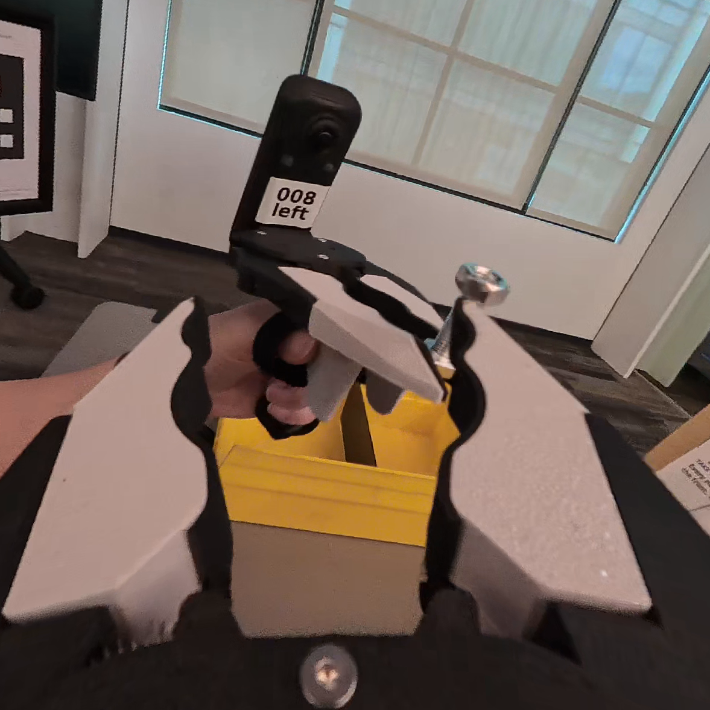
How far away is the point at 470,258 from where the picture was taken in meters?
3.173

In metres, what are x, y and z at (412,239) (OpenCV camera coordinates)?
(0.356, -0.737, 3.053)

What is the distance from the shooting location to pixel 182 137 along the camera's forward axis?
256.1 cm

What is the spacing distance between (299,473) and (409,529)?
13.5 centimetres

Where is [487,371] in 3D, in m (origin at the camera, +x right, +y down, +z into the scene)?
(0.027, 0.003, 0.102)

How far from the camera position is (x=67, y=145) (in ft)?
7.533

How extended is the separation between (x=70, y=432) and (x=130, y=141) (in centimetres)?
295.3

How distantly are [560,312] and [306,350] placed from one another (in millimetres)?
3576

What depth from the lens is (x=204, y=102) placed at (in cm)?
256.2

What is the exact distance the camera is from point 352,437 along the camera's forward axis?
56.6cm

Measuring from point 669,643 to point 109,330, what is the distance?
2.347ft

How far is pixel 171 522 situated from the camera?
70 mm

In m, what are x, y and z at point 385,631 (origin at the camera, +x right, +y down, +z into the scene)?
(0.024, 0.229, 0.415)

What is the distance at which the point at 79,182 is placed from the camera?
2.372 m

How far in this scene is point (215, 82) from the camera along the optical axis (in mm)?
2526

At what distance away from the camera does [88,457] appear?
79 millimetres
